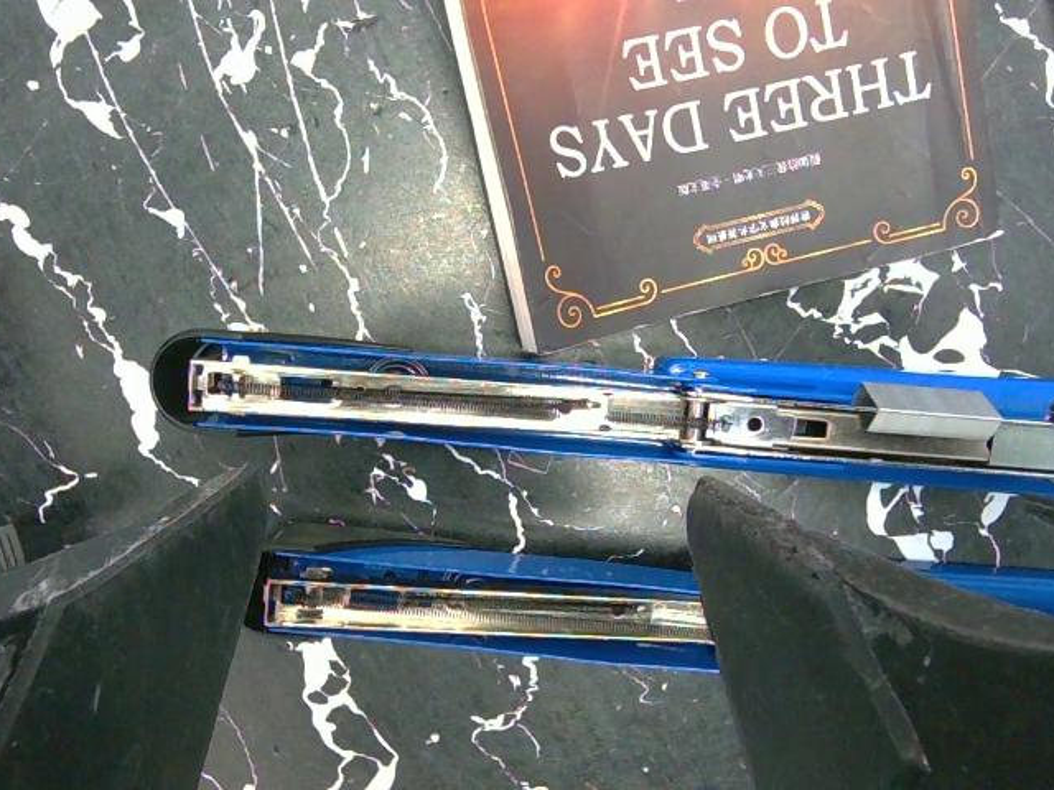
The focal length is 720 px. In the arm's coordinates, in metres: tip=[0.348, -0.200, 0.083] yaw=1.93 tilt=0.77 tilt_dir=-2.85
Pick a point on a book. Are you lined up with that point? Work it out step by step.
Book: at (735, 155)
Spot straight below the gripper: (461, 449)
Error right in the image ≈ 0.076 m
Error up in the image ≈ 0.080 m
Image right, in the arm's axes = (cos(yaw), sin(yaw)) = (cos(1.93), sin(1.93)) = (-0.352, 0.936)
Image up, in the arm's axes = (-sin(yaw), cos(yaw)) = (-0.936, -0.352)
Move = error right · image right + error up · image up = 0.076 · (-0.352, 0.936) + 0.080 · (-0.936, -0.352) = (-0.102, 0.043) m
New position = tip + move = (0.348, -0.200) + (-0.102, 0.043) = (0.246, -0.157) m
Distance to move = √((-0.102)² + 0.043²) = 0.111 m
Lined up (within 0.02 m)? 0.111 ≥ 0.02, so no
